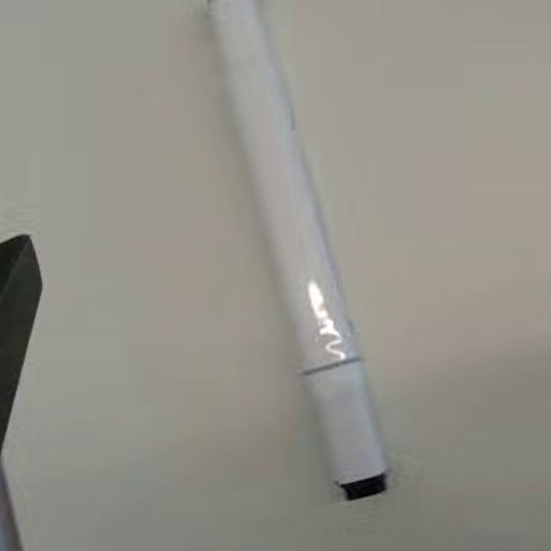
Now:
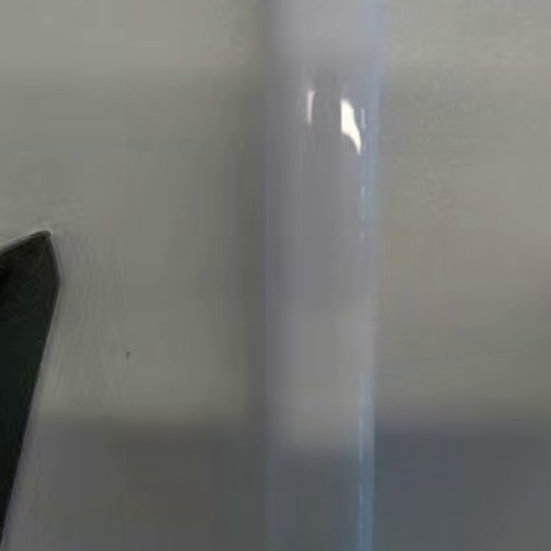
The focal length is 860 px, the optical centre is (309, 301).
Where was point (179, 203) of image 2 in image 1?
[232, 226]
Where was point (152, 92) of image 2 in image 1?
[206, 177]
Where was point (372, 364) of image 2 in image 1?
[346, 276]
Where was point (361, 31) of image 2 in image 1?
[295, 116]
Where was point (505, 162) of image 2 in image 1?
[384, 155]
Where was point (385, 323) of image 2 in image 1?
[348, 254]
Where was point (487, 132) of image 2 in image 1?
[371, 143]
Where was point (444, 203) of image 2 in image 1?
[360, 185]
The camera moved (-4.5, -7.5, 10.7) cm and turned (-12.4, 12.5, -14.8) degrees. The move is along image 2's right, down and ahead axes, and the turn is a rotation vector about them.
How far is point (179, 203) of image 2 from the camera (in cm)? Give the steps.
In image 1: (232, 226)
Lens distortion: small
Without the rotation = (232, 226) rotated by (12.4, -12.5, 14.8) degrees = (79, -19)
Parallax in y = -19 − 203 = -222 px
Pixels from centre = -19 − 301 = -320 px
Depth = (focal length × move down − pixels from centre × move ahead) ÷ parallax = (860 × (-7.5) − (-320) × 10.7) ÷ (-222) = (-6450 − (-3424)) ÷ (-222) = -3026 ÷ (-222) = 13.6 cm
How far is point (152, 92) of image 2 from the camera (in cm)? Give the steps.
In image 1: (206, 177)
Lens distortion: small
Without the rotation = (206, 177) rotated by (12.4, -12.5, 14.8) degrees = (62, -84)
Parallax in y = -84 − 92 = -176 px
Pixels from centre = -84 − 301 = -385 px
Depth = (focal length × move down − pixels from centre × move ahead) ÷ parallax = (860 × (-7.5) − (-385) × 10.7) ÷ (-176) = (-6450 − (-4119.5)) ÷ (-176) = -2330.5 ÷ (-176) = 13.2 cm
